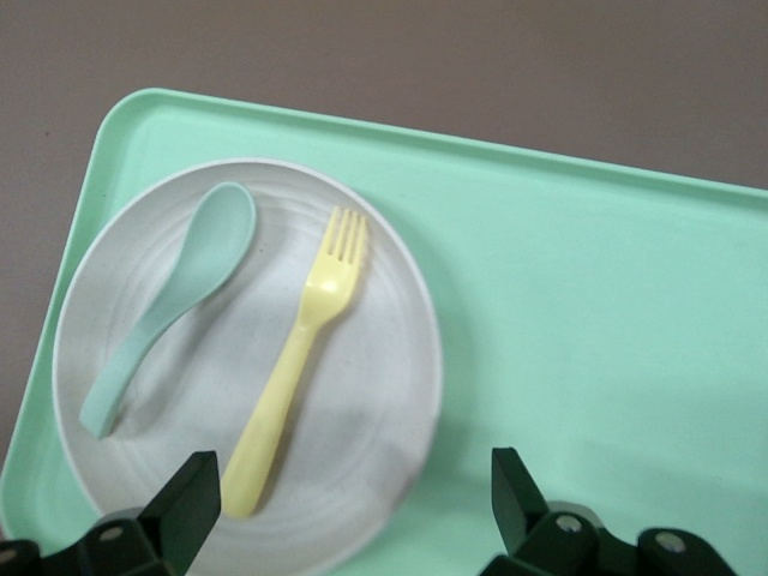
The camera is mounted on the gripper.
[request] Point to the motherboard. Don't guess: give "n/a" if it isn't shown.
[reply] n/a
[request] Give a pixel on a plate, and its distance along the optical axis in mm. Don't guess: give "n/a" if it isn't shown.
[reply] 359,384, 221 mm
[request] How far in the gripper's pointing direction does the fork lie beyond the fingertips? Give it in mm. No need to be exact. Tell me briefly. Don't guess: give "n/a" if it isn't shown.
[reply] Looks like 59 mm.
